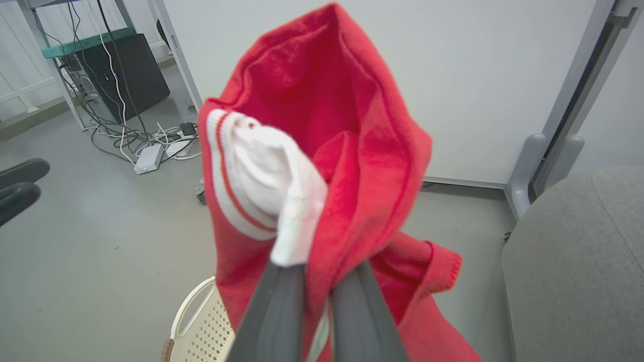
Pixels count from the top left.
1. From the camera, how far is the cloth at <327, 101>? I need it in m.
~0.101 metres.
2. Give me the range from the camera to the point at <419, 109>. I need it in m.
~0.619 metres.
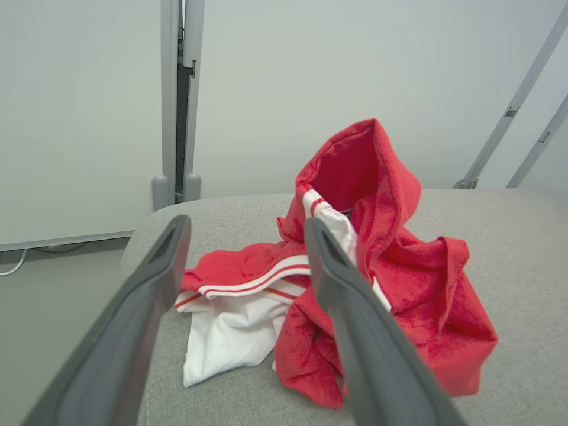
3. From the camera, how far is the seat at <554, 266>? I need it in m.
~0.447 metres.
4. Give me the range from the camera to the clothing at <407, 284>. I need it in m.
~0.202 metres.
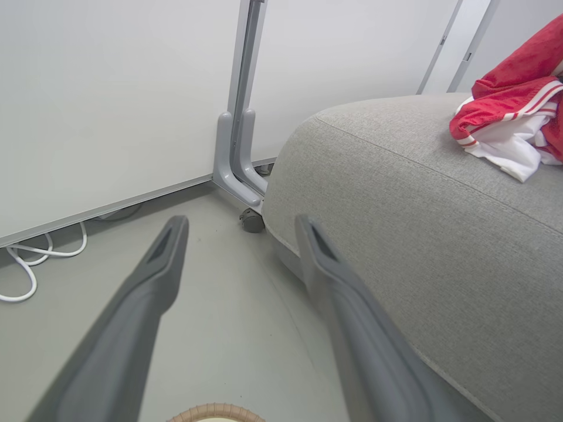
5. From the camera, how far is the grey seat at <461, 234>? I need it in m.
~0.327 metres.
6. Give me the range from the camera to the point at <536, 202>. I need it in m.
~0.309 metres.
